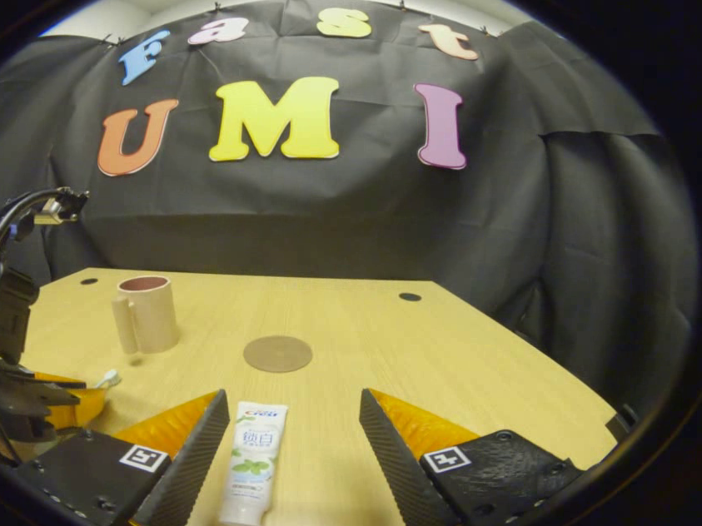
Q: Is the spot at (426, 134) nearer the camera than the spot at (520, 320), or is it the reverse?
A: The spot at (426, 134)
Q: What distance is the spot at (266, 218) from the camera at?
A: ~0.653 meters
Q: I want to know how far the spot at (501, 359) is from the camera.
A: ~0.366 meters
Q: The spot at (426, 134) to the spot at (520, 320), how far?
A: ~0.745 meters
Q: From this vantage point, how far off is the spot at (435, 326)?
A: ~0.484 meters
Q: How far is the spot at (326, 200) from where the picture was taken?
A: ~0.663 meters
